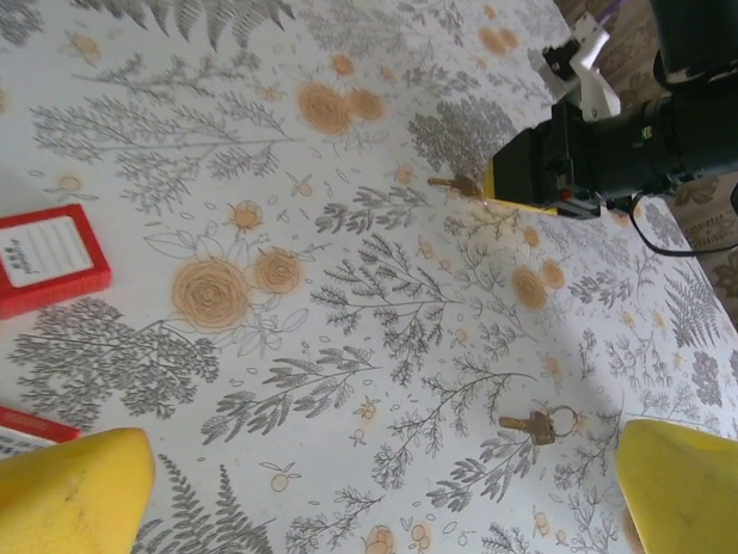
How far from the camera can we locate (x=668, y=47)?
0.26 metres

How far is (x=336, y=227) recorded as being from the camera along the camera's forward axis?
0.31m

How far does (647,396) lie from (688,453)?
41.1cm

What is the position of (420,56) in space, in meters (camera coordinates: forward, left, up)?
(0.439, -0.049, 0.209)

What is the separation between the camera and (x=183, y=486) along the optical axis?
0.21 meters

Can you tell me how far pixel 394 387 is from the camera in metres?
0.29

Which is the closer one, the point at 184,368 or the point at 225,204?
the point at 184,368

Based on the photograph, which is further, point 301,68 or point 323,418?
point 301,68

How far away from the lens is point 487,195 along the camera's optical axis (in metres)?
0.38

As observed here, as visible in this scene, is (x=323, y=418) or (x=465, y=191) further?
(x=465, y=191)

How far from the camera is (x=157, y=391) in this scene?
0.22 meters

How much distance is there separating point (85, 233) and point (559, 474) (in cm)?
33.3

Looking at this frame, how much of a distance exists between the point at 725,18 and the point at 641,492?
0.27 metres

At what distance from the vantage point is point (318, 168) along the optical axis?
1.060 ft

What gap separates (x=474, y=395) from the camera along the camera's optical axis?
318 millimetres

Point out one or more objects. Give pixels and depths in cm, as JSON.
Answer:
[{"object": "red box", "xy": [49, 259], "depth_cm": 20.1}]

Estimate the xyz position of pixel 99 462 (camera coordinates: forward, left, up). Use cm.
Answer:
(7.9, 4.6, -3.2)

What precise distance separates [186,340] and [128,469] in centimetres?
15.7
